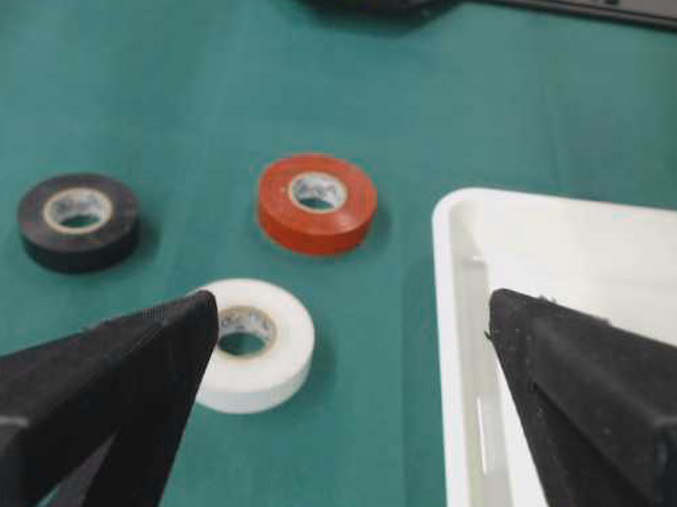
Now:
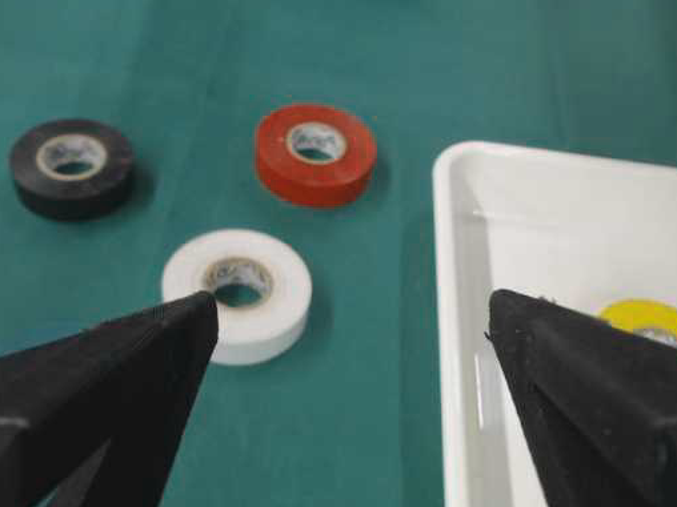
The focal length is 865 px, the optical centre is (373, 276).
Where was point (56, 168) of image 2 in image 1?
[62, 221]
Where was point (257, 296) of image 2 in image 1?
[261, 344]
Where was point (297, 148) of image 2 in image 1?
[299, 198]
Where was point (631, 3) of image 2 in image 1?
[623, 50]
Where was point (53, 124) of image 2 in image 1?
[61, 178]
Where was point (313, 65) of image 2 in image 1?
[313, 117]
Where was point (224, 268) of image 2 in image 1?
[228, 317]
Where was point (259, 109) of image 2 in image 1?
[260, 161]
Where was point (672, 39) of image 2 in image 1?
[665, 84]
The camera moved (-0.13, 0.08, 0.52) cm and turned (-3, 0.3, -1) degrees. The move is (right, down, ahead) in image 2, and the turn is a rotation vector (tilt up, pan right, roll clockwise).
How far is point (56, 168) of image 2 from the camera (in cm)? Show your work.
Same point in image 1: (62, 221)
Lens distortion: small
Without the rotation = (62, 221) rotated by (3, -0.3, 1) degrees = (57, 170)
Shift in y = 170 - 168 = 2 px, too small to triangulate
Depth: about 49.2 cm
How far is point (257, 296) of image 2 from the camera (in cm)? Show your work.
Same point in image 1: (261, 344)
Lens distortion: small
Without the rotation = (261, 344) rotated by (3, -0.3, 1) degrees = (256, 297)
Shift in x = 256 - 257 = -1 px, too small to triangulate
Depth: about 45.5 cm
